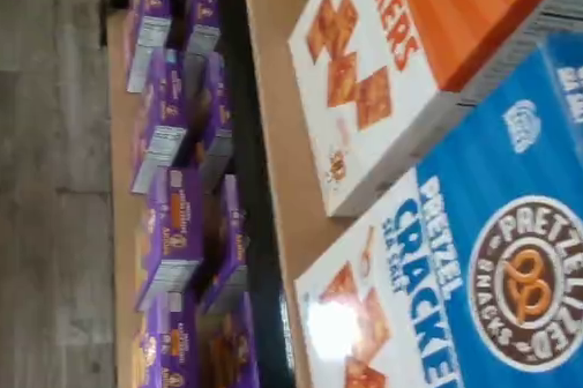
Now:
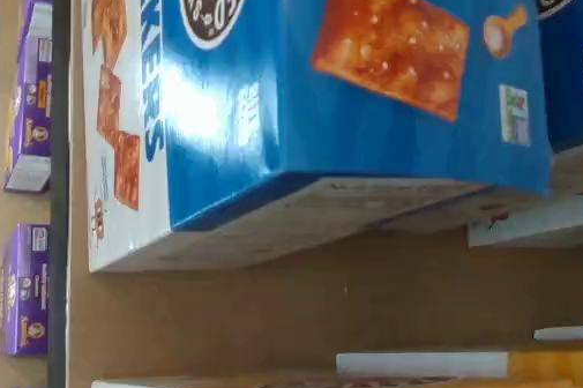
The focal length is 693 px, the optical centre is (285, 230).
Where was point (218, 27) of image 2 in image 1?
[542, 356]
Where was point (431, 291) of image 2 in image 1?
out of view
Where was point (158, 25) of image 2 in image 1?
[445, 340]
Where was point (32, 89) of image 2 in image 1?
[169, 340]
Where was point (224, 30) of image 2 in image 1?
[553, 360]
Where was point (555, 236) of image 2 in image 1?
out of view
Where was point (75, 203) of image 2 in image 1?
out of view
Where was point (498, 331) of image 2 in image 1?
out of view
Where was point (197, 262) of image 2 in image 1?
out of view
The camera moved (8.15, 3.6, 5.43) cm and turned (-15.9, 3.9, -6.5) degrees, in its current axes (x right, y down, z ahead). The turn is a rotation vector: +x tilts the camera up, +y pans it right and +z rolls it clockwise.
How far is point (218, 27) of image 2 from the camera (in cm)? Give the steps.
In image 1: (542, 356)
Lens distortion: small
Corrected for the turn = (542, 356) rotated by (15.9, -3.9, 6.5) degrees = (481, 186)
Parallax in x = 481 - 218 = 263 px
Pixels from centre = 481 - 285 = 196 px
Depth = (focal length * move right - pixels from centre * move ahead) / parallax = (693 * 8.15 - 196 * 5.43) / 263 = (5647.95 - 1064.28) / 263 = 4583.67 / 263 = 17.4 cm
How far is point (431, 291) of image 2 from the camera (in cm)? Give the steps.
In image 1: out of view, so can't triangulate
Depth by eye: about 40.3 cm
